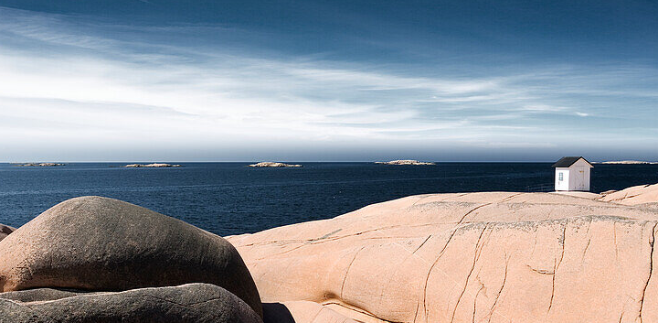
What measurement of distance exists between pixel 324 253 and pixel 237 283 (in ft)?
13.4

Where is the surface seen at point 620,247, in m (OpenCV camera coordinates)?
(5.81, 1.74, 9.63)

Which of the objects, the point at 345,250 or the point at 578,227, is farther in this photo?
the point at 345,250

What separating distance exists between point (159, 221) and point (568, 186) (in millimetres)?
46826

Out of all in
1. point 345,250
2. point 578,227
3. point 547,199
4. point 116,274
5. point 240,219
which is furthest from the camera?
point 240,219

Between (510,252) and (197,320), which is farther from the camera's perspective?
(510,252)

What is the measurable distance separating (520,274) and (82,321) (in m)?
8.52

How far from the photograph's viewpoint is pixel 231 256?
417 inches

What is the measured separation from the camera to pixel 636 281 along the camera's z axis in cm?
890

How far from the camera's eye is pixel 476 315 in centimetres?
1001

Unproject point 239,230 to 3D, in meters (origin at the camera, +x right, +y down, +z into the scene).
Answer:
(-8.60, 6.62, 43.85)

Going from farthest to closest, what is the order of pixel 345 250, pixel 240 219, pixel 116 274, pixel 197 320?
pixel 240 219 → pixel 345 250 → pixel 116 274 → pixel 197 320

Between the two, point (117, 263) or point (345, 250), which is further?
point (345, 250)

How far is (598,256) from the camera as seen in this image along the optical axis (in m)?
9.69

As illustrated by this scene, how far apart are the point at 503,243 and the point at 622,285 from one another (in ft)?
8.22

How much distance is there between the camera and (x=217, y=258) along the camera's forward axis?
10.2 metres

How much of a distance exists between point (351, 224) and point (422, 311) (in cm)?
534

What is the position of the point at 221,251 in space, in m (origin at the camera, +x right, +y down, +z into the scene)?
(-2.47, 2.06, 10.44)

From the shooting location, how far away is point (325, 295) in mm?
12855

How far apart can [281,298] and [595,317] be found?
7.93m

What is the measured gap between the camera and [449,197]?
61.3 ft

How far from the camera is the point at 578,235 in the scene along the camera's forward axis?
34.0ft

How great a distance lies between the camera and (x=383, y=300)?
11.5 m
